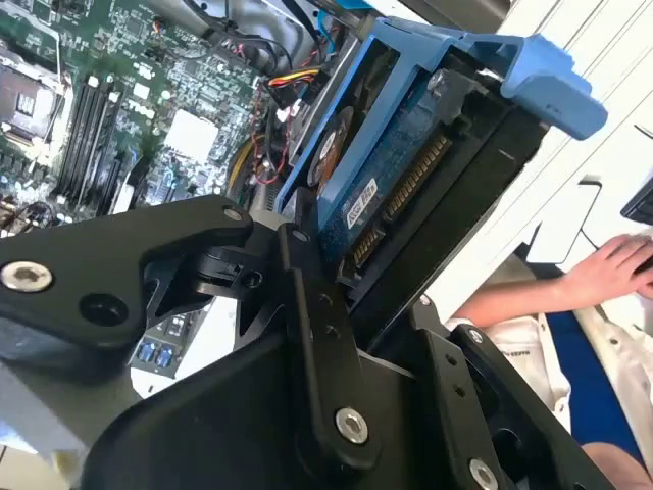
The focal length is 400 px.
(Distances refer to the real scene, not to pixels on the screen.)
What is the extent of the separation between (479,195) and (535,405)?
5.3cm

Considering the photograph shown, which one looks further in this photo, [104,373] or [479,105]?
[479,105]

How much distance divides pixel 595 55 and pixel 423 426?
19.92 inches

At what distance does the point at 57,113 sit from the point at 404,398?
0.465 m

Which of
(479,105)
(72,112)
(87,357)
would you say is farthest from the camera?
(72,112)

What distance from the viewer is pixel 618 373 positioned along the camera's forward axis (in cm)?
69.0

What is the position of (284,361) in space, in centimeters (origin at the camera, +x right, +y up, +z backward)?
(-0.8, -2.3, -7.9)

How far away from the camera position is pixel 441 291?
60.5 centimetres

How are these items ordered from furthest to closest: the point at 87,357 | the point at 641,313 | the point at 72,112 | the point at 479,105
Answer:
the point at 641,313
the point at 72,112
the point at 479,105
the point at 87,357

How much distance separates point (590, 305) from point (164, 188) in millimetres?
736

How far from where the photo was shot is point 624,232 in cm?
69.8

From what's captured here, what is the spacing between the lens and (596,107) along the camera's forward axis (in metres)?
0.081

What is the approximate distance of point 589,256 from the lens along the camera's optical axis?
720 millimetres

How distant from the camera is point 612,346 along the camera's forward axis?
714 millimetres

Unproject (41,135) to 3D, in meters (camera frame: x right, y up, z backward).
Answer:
(-0.300, 0.116, -0.421)

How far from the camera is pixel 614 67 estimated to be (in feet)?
1.446

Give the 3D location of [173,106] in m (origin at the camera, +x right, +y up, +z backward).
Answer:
(-0.157, 0.143, -0.415)

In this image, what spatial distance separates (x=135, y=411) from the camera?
5.8 cm

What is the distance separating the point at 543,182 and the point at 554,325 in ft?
1.193

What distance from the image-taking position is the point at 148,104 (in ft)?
1.352

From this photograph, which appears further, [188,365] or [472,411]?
[188,365]

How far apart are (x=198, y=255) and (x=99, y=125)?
1.276 feet

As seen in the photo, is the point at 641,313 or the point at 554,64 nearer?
the point at 554,64
